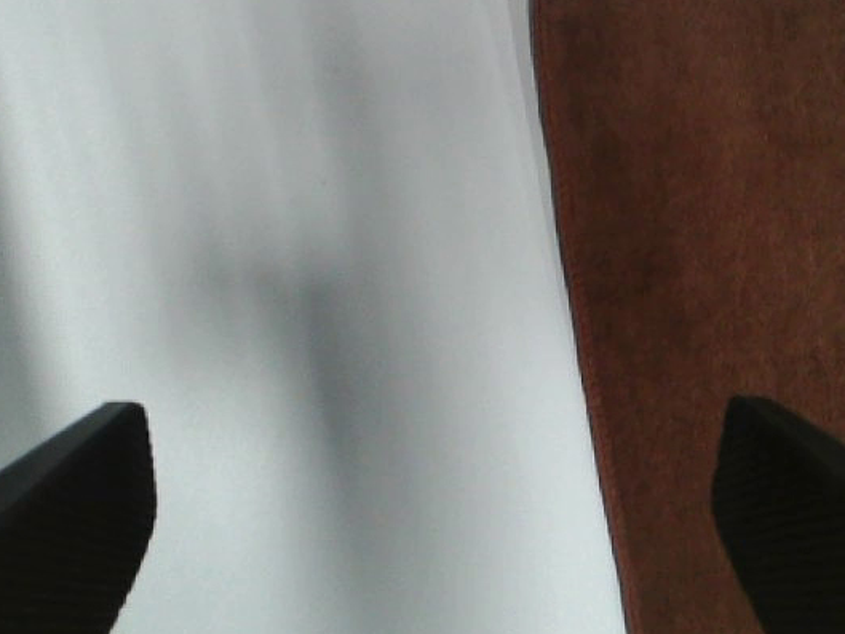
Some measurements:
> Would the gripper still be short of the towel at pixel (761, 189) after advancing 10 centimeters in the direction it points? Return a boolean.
true
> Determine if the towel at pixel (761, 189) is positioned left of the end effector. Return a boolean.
false
